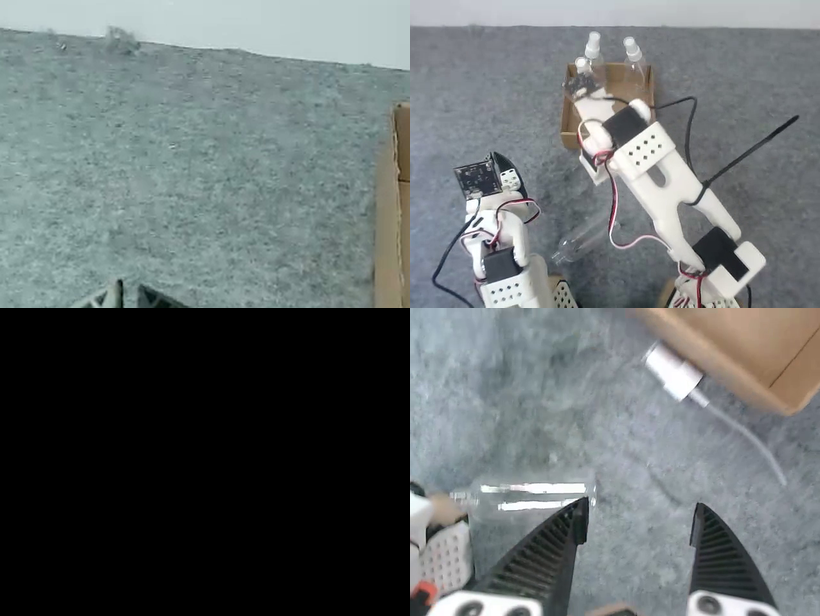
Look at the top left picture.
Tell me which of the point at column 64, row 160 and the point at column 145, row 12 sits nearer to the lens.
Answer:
The point at column 64, row 160.
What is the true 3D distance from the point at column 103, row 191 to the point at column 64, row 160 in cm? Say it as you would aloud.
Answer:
Four centimetres.
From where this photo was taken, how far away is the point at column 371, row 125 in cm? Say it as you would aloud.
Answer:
Thirty-seven centimetres.
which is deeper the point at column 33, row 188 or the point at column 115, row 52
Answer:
The point at column 115, row 52.
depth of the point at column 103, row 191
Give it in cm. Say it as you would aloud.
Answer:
Thirty-one centimetres.
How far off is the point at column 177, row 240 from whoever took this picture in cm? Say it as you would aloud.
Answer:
Twenty-nine centimetres.
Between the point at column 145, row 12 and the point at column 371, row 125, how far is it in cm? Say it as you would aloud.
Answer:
Twenty-three centimetres.
